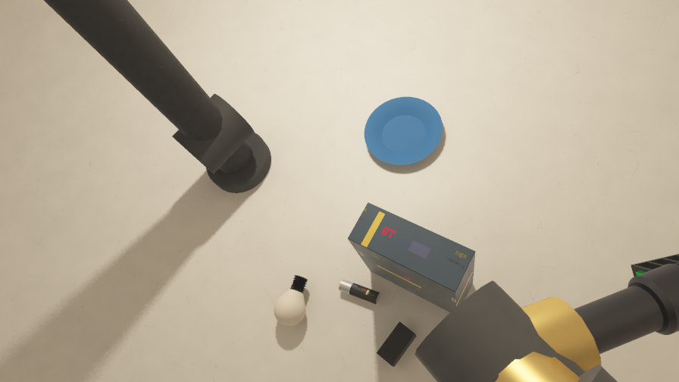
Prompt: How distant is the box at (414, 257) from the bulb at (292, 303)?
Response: 26.3 centimeters

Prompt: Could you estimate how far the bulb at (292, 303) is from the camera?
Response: 82.1 centimeters

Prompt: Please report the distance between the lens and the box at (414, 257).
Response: 65.8 centimeters

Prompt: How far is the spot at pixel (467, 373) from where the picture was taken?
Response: 38.9 centimeters

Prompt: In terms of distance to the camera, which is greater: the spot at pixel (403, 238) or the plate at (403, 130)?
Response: The plate at (403, 130)

